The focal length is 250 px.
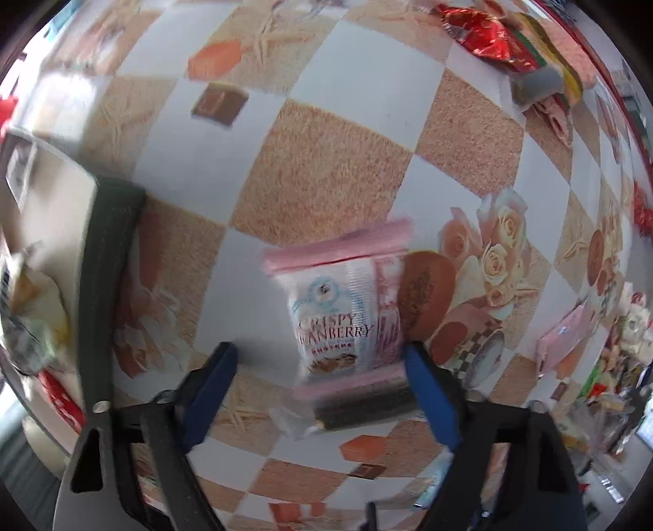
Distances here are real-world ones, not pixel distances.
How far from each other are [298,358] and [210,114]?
125 mm

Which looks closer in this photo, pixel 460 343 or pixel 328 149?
pixel 328 149

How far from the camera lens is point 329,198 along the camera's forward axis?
0.102 meters

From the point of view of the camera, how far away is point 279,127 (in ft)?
0.309

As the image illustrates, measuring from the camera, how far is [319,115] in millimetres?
94

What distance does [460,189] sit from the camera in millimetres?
104

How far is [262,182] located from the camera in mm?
99

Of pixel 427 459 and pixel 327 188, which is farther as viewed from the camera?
pixel 427 459

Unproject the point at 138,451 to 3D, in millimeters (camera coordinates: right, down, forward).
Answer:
(-160, 152, 135)

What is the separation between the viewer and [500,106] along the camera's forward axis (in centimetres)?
9.2

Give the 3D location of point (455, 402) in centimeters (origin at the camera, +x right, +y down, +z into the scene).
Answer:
(4.3, 3.9, 6.4)

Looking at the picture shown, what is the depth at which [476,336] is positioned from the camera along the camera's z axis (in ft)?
0.398

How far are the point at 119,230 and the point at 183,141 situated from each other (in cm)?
5.1

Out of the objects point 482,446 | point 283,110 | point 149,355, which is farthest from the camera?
point 149,355

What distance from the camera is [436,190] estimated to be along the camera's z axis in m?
0.103

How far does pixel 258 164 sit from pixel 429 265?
3.55 inches

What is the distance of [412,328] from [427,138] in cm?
9.3
